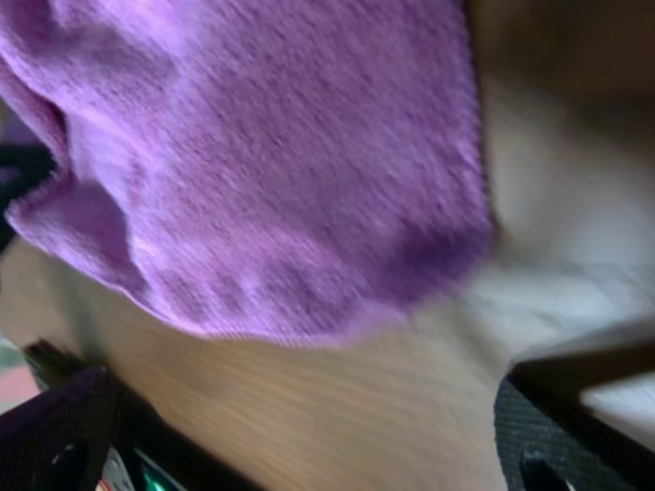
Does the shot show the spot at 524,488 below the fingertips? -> Yes
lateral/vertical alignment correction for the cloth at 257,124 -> Left by 11 mm and up by 52 mm
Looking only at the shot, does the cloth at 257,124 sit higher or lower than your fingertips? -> Higher
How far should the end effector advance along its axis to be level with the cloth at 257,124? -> Approximately 41 mm
